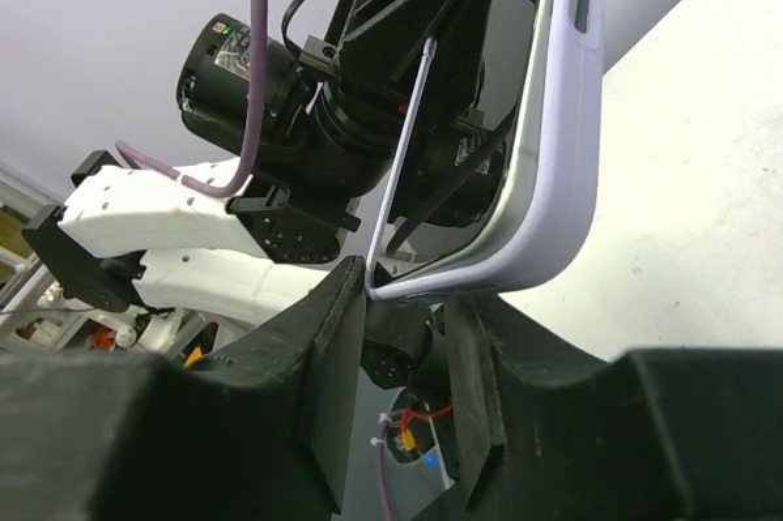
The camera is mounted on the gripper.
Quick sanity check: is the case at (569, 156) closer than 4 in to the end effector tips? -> Yep.
